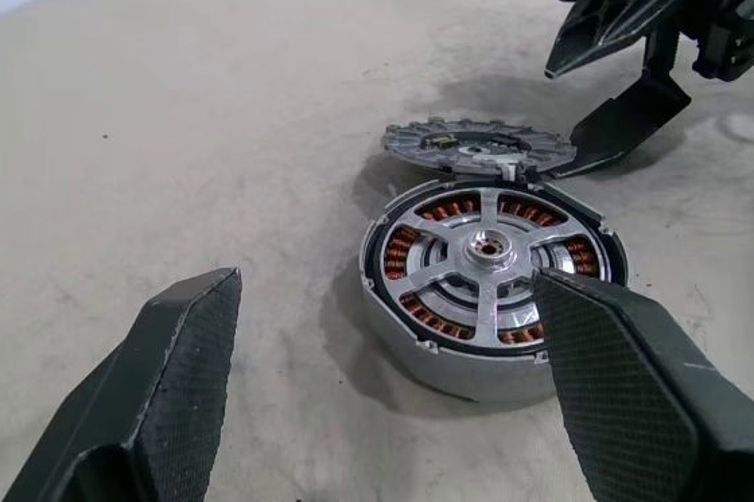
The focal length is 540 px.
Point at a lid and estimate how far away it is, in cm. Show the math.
Position in the image: (493, 148)
Opposite edges: (384, 135), (573, 158)
Apparent span = sqrt((573 - 384)^2 + (158 - 135)^2) = 190 px
Actual span ≈ 8.8 cm
Depth = focal length * actual span / apparent span = 540 * 8.8 / 190 = 25.0 cm
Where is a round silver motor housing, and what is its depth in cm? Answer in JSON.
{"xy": [442, 256], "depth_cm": 19.7}
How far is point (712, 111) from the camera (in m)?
0.28
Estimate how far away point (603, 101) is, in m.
0.30
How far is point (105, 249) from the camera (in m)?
0.26
